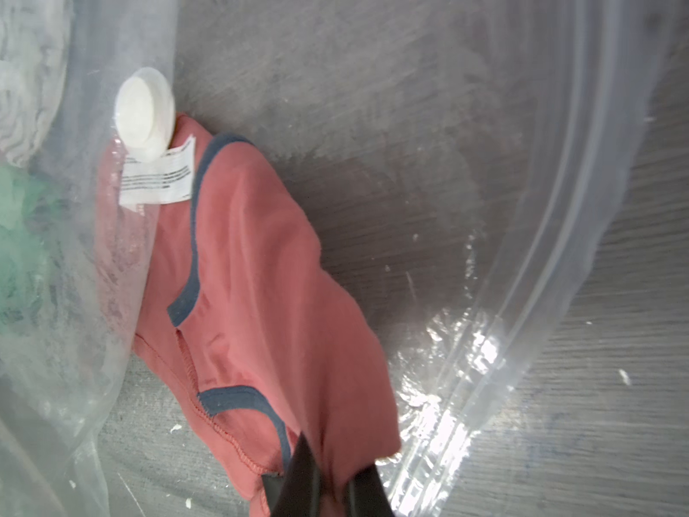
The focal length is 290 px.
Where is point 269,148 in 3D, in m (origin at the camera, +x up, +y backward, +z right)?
(0.062, -0.174, -0.045)

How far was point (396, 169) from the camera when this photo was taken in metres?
0.15

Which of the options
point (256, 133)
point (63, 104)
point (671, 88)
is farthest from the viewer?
point (63, 104)

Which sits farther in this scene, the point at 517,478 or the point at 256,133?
the point at 256,133

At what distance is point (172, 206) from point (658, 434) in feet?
0.86

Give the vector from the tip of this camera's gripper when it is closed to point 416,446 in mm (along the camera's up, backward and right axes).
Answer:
(-45, -64, 39)

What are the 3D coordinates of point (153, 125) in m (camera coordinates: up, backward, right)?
(0.072, -0.169, -0.112)

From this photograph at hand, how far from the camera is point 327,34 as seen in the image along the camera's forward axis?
15.3 cm

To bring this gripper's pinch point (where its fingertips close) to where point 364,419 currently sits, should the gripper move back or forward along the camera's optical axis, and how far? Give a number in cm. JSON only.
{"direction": "back", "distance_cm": 1.9}

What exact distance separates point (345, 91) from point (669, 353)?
0.579ft

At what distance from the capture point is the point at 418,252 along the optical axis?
147 mm

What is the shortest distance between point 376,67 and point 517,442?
184 mm

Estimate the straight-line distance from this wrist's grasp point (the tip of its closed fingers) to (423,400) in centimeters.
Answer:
7.6

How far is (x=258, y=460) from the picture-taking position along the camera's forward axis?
0.17 meters

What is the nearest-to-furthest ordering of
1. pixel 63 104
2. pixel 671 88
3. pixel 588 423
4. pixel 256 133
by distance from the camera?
1. pixel 671 88
2. pixel 588 423
3. pixel 256 133
4. pixel 63 104

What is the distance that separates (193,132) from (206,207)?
65 millimetres

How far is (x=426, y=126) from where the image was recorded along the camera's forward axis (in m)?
0.14

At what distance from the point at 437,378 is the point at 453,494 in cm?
5.9

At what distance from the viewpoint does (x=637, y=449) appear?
0.12 metres

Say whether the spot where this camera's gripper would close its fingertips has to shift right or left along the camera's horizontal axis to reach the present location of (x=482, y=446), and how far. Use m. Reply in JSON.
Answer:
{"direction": "right", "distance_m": 0.069}

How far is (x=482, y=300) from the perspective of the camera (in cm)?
13.8

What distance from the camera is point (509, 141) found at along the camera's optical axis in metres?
0.13

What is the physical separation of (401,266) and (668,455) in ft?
0.42

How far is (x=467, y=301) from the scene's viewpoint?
0.461ft

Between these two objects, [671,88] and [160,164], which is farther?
[160,164]

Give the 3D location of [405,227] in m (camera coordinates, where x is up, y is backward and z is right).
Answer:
(0.015, -0.148, 0.031)

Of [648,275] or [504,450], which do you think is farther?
[504,450]
